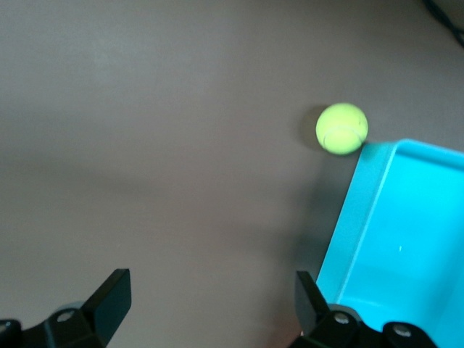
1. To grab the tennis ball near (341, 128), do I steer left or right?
Right, judging by the image.
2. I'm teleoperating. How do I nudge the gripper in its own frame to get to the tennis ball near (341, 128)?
Move the gripper 5.9 inches to the right, 3.8 inches up and 8.0 inches forward.
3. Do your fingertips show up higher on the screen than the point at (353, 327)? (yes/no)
Yes.
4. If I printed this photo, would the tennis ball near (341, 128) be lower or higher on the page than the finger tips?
The tennis ball near (341, 128) is higher in the photo.
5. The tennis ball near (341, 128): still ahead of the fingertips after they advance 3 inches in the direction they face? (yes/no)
yes
